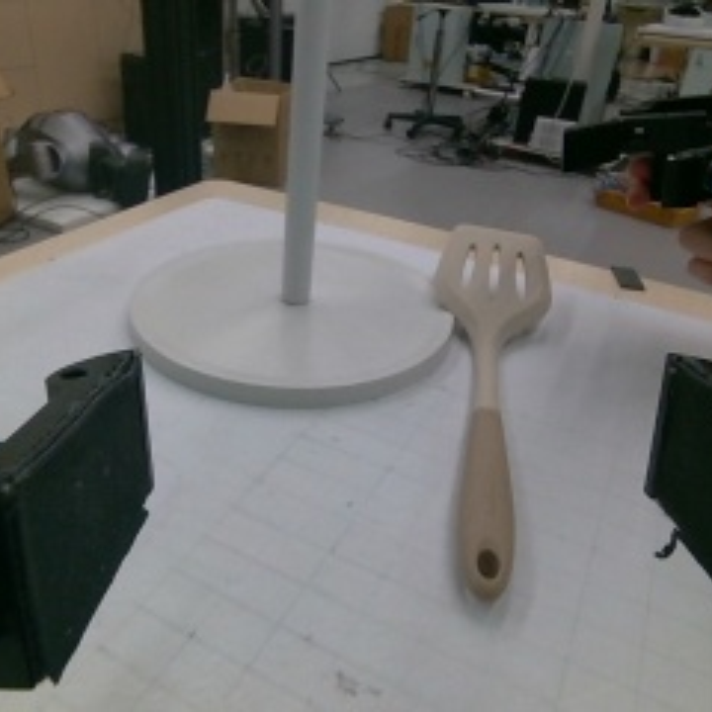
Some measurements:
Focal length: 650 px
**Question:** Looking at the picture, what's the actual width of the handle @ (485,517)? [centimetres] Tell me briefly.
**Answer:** roughly 2.1 cm

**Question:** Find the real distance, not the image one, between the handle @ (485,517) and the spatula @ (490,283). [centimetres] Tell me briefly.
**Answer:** The distance is about 23.5 cm.

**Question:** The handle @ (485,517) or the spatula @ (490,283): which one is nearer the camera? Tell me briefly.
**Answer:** The handle is closer to the camera.

